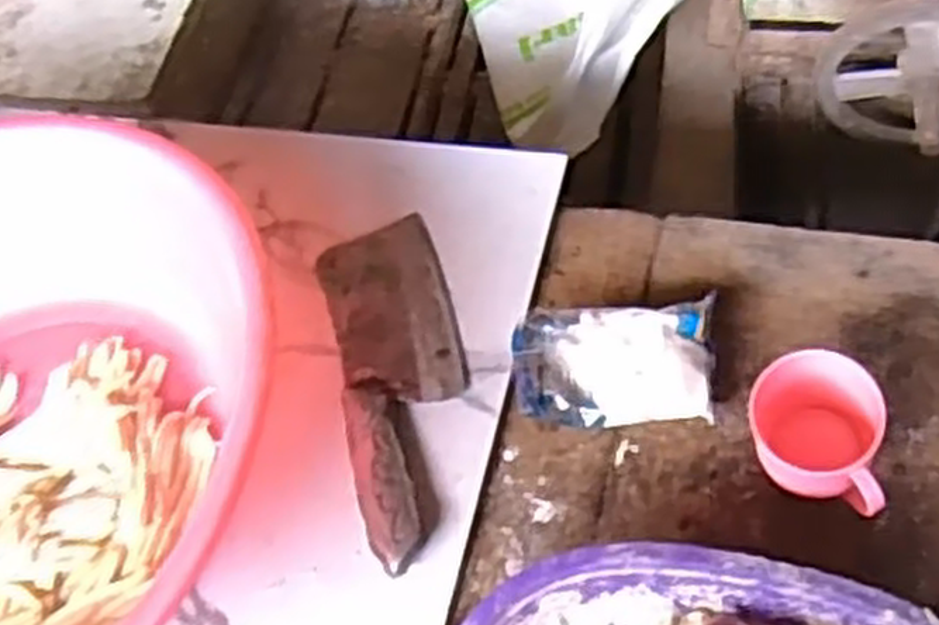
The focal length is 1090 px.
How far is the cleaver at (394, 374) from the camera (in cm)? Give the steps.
Edge pixels: (344, 241), (403, 573)
True size ~ 22.1 cm
Apparent size = sqrt((403 - 344)**2 + (573 - 241)**2) = 337 px
Distance = focal length * true size / apparent size = 1090 * 22.1 / 337 = 71.5 cm
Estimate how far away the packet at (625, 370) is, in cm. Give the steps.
Edge pixels: (513, 374), (713, 357)
True size ~ 12.9 cm
Apparent size = sqrt((713 - 513)**2 + (374 - 357)**2) = 201 px
Distance = focal length * true size / apparent size = 1090 * 12.9 / 201 = 70.0 cm
